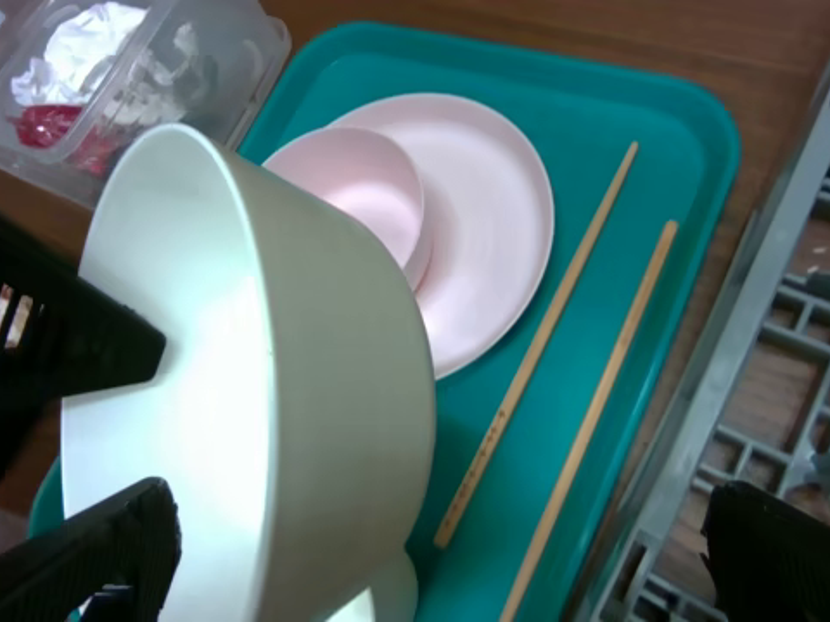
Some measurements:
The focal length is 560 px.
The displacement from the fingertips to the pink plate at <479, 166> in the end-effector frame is 0.8 in to the right, 0.4 in up and 10.6 in forward.
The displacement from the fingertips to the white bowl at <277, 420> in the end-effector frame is 1.0 in to the left, 0.7 in up and 0.1 in forward.
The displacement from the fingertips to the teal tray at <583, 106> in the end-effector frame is 3.2 in to the right, 1.7 in up and 11.2 in forward.
